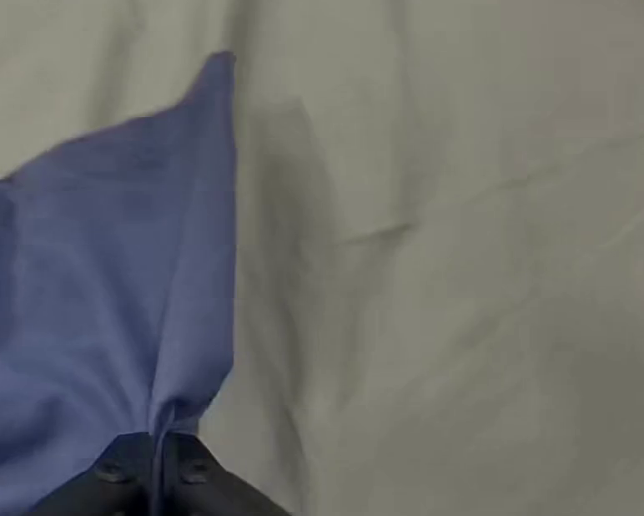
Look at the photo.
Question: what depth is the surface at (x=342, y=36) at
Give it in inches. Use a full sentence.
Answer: The depth of the surface at (x=342, y=36) is 8.2 in.

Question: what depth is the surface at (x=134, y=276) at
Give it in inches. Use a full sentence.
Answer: The depth of the surface at (x=134, y=276) is 4.7 in.

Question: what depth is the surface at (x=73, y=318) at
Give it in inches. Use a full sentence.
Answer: The depth of the surface at (x=73, y=318) is 4.4 in.

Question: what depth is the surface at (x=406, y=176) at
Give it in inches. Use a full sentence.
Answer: The depth of the surface at (x=406, y=176) is 7.0 in.

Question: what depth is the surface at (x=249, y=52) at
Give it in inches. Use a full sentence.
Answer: The depth of the surface at (x=249, y=52) is 7.8 in.

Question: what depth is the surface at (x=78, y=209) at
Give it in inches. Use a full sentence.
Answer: The depth of the surface at (x=78, y=209) is 4.9 in.

